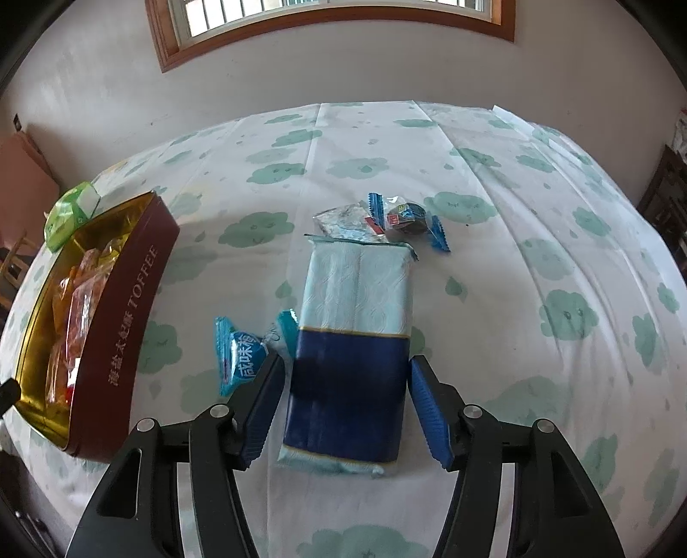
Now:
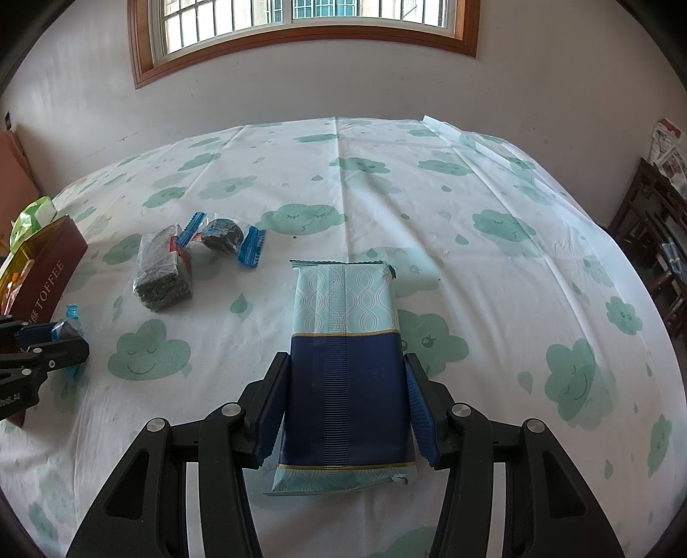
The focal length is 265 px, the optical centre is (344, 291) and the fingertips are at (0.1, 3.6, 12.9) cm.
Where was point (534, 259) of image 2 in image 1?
[615, 251]
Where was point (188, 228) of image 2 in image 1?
[375, 209]
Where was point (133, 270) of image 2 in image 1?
[289, 252]
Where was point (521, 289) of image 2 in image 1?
[613, 274]
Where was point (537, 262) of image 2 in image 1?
[617, 253]
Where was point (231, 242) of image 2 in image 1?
[426, 227]
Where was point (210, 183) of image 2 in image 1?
[335, 161]
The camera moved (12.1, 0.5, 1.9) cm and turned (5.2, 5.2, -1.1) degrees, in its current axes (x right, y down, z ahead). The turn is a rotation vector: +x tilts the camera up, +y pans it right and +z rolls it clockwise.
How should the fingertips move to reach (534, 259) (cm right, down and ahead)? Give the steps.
Match in image 1: (615, 251)
Lens distortion: too large to triangulate
Estimated depth ≈ 18.2 cm
Right of the camera ≈ 16.2 cm
Down from the camera ≈ -2.7 cm
From the fingertips = (right, down, depth) - fingertips = (16.2, -2.7, 18.2) - (0.1, 3.6, 12.9) = (16.1, -6.3, 5.3) cm
Would the fingertips close on that exact spot? no
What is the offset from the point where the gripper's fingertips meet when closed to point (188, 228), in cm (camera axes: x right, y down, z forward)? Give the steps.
Match in image 1: (375, 209)
Lens distortion: too large to triangulate
Estimated depth ≈ 16.8 cm
Right of the camera ≈ -11.6 cm
Down from the camera ≈ -4.7 cm
From the fingertips = (right, down, depth) - fingertips = (-11.6, -4.7, 16.8) - (0.1, 3.6, 12.9) = (-11.7, -8.3, 3.9) cm
Would the fingertips close on that exact spot? no
